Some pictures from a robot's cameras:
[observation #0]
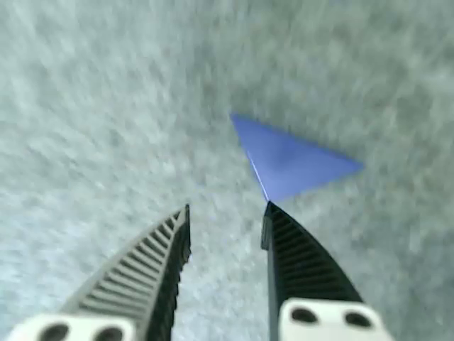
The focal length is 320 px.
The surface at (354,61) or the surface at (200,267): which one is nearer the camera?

The surface at (354,61)

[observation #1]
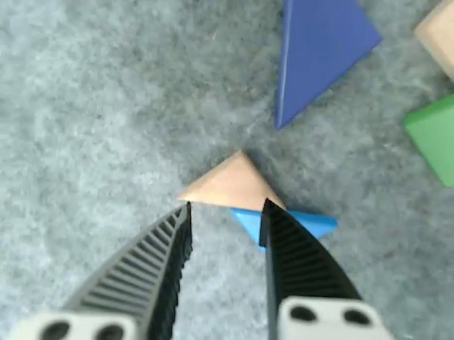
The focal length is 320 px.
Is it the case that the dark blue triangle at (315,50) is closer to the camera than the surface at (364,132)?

Yes

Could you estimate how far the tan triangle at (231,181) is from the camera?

Approximately 4.9 inches

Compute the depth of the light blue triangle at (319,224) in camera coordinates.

Approximately 5.2 inches

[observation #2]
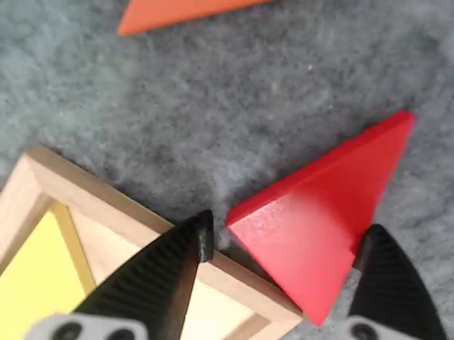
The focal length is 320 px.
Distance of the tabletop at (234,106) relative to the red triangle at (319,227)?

Approximately 2.0 inches

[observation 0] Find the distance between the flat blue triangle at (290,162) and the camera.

Approximately 5.8 inches

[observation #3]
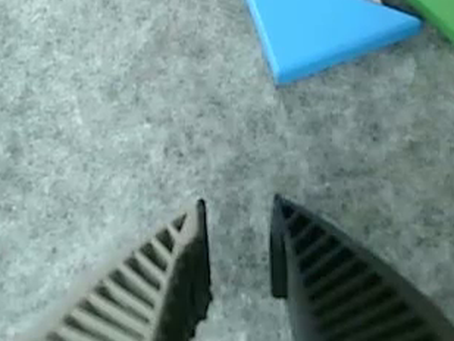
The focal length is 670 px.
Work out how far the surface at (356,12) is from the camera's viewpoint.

Approximately 5.6 inches

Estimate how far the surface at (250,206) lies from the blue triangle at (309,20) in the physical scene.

Approximately 1.7 inches

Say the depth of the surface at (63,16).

Approximately 6.6 inches

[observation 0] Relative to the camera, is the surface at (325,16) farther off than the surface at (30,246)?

No

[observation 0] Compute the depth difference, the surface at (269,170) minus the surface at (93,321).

Approximately 3.1 inches

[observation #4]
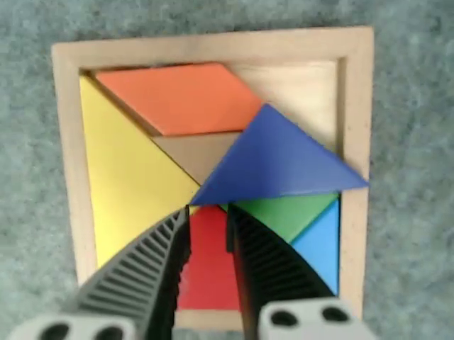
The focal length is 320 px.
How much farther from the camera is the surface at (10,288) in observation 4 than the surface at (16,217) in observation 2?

1.6 inches

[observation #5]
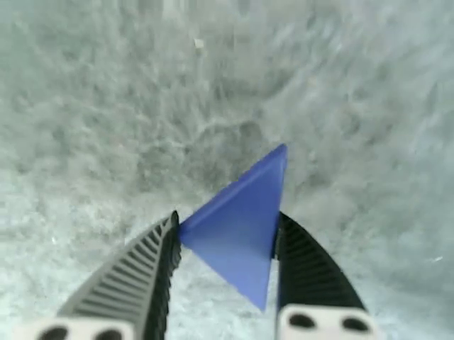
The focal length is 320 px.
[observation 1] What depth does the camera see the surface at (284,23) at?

Approximately 4.0 inches

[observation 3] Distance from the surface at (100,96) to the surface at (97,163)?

Approximately 0.6 inches

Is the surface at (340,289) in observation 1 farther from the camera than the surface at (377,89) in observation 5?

No

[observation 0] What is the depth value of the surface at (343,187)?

Approximately 6.1 inches

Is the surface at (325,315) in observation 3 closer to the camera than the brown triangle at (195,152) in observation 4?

Yes

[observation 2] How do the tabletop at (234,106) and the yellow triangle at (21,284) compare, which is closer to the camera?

The tabletop

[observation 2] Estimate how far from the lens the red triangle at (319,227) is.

Approximately 4.5 inches

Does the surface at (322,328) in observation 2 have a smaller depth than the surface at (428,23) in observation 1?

No

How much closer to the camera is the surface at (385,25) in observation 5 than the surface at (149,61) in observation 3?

2.0 inches

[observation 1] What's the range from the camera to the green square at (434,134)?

Approximately 4.6 inches

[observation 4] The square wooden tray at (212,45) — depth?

Approximately 4.7 inches

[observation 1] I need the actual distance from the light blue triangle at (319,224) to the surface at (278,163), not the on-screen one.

Approximately 1.2 inches

